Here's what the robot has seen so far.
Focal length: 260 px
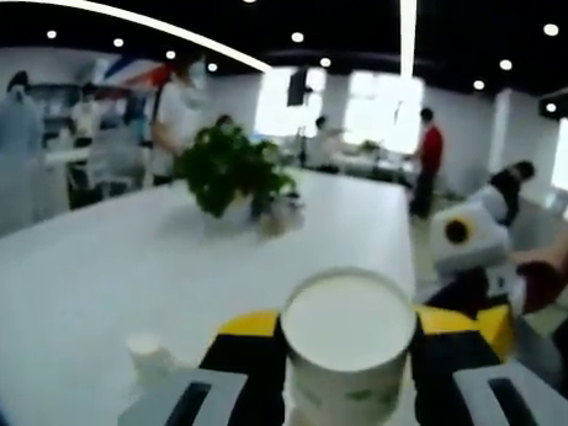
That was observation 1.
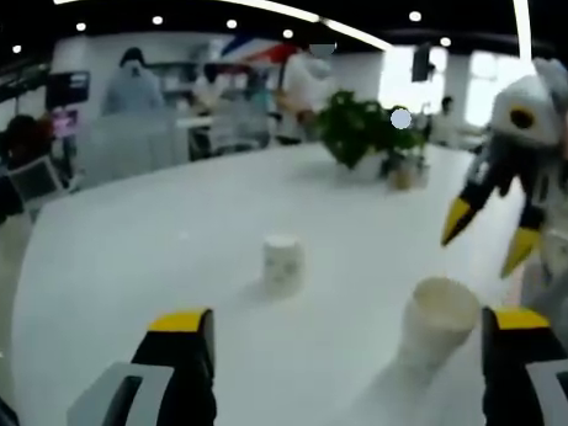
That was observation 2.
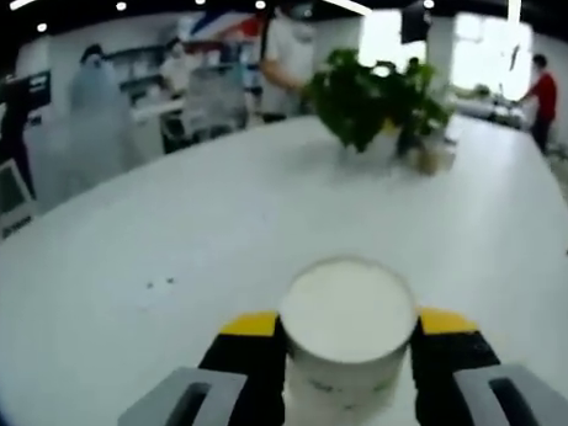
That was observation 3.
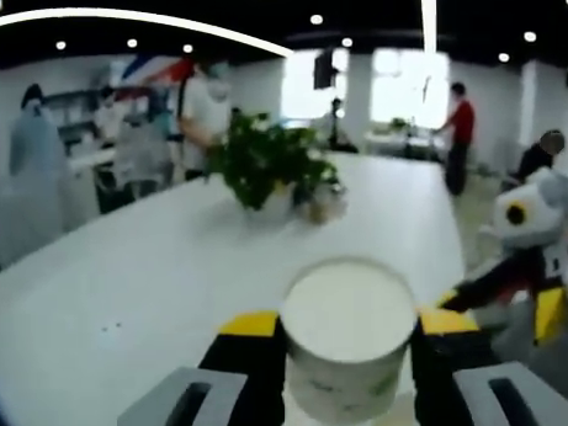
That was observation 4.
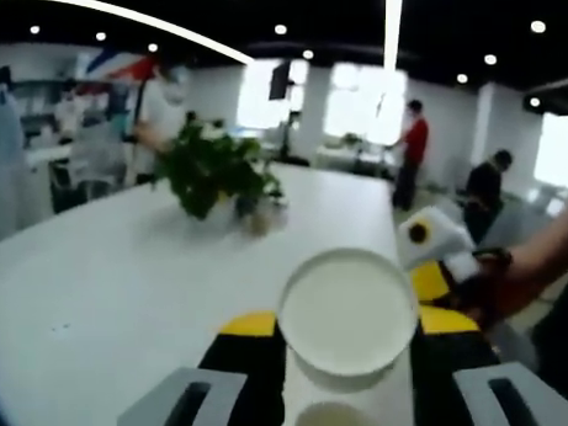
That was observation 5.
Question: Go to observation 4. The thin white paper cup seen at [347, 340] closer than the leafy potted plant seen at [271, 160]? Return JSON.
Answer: {"answer": true}

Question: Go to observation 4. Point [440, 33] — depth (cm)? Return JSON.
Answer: {"answer_cm": 313.2}

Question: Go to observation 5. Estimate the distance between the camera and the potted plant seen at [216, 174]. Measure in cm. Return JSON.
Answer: {"answer_cm": 69.8}

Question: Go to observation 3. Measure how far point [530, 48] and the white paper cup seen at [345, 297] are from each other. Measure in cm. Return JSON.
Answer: {"answer_cm": 528.9}

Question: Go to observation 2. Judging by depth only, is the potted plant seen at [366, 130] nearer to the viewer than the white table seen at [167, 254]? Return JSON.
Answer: {"answer": false}

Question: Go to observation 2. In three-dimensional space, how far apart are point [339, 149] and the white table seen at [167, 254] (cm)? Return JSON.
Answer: {"answer_cm": 60.7}

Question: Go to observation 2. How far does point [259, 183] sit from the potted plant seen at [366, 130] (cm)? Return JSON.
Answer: {"answer_cm": 37.8}

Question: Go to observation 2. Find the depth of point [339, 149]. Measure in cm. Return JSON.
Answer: {"answer_cm": 82.1}

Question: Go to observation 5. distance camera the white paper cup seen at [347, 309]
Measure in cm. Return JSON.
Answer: {"answer_cm": 9.1}

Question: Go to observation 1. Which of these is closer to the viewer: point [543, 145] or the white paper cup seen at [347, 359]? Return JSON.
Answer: {"answer": "white paper cup seen at [347, 359]"}

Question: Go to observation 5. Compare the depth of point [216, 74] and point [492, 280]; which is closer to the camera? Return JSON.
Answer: {"answer": "point [492, 280]"}

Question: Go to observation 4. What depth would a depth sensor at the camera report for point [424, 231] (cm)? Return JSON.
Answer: {"answer_cm": 69.7}

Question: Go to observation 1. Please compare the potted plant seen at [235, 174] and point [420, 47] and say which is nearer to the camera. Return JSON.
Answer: {"answer": "potted plant seen at [235, 174]"}

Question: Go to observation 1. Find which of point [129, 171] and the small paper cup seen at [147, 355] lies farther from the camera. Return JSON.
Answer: {"answer": "point [129, 171]"}

